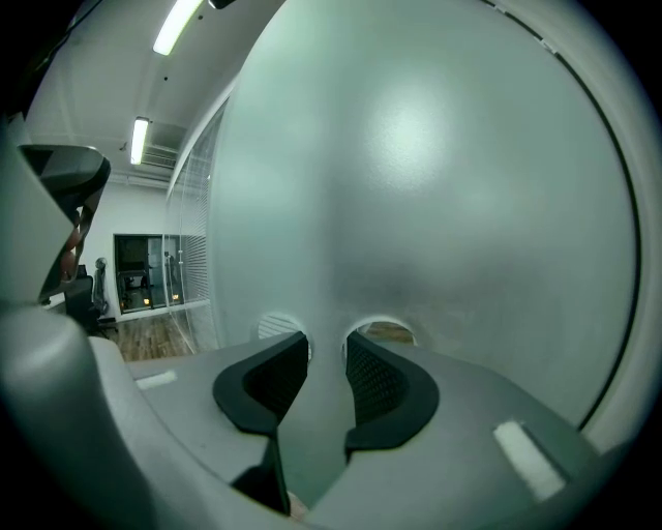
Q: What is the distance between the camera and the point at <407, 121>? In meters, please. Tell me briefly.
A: About 0.109 metres.
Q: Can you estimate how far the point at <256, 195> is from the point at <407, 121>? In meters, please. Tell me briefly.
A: Roughly 0.170 metres.
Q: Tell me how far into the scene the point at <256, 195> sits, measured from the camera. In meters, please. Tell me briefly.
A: 0.154 metres from the camera.
